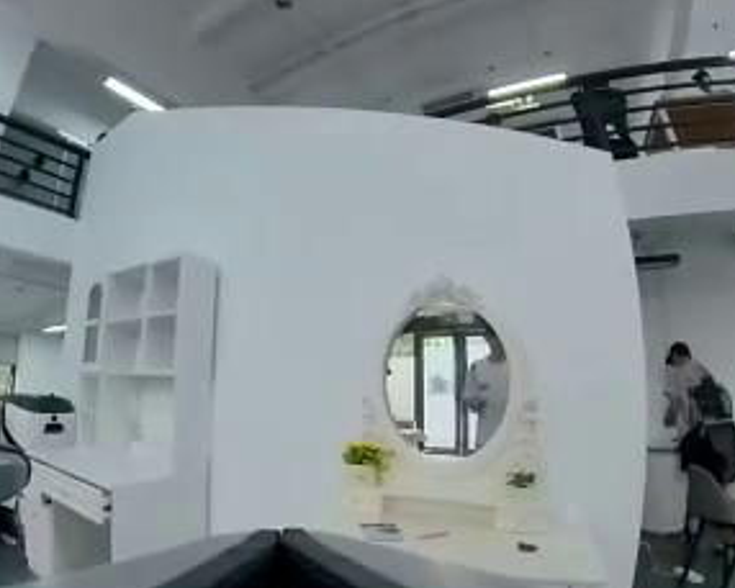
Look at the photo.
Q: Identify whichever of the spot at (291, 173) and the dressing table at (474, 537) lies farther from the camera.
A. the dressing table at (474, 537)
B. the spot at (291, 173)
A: B.
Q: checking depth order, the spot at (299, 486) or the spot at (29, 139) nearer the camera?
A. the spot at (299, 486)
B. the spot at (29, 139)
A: A.
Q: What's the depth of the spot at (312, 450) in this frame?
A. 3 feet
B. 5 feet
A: B.
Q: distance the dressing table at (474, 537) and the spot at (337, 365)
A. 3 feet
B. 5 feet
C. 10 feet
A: A.
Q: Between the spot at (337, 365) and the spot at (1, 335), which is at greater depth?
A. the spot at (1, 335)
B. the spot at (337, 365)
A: A.
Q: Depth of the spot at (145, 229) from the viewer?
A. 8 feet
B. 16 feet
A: A.
